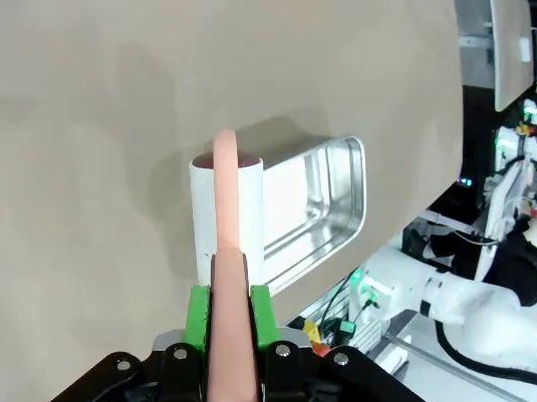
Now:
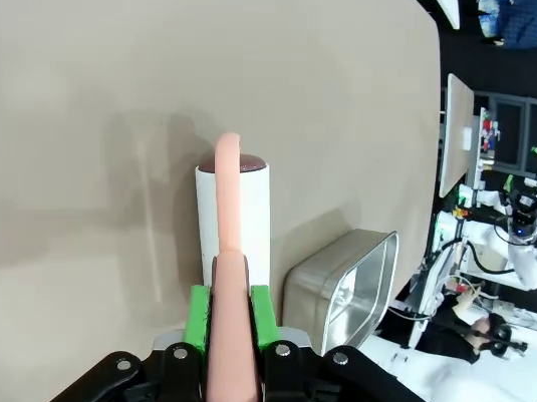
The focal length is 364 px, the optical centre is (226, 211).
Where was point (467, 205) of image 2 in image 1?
[534, 121]
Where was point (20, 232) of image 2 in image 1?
out of view
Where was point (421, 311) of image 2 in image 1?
[487, 235]
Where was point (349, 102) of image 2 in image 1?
[275, 8]
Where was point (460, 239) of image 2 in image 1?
[522, 156]
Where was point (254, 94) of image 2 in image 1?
[124, 26]
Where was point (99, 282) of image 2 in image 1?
[2, 199]
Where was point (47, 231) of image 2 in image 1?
out of view
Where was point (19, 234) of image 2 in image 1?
out of view
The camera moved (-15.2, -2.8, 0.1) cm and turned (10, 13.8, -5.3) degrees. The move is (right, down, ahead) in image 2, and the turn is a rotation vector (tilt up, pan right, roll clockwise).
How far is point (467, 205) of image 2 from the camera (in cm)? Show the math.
Match in image 1: (534, 121)
Lens distortion: too large to triangulate
Estimated depth: about 221.7 cm
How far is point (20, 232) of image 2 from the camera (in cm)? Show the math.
Match in image 1: out of view, so can't triangulate
Estimated depth: about 15.4 cm
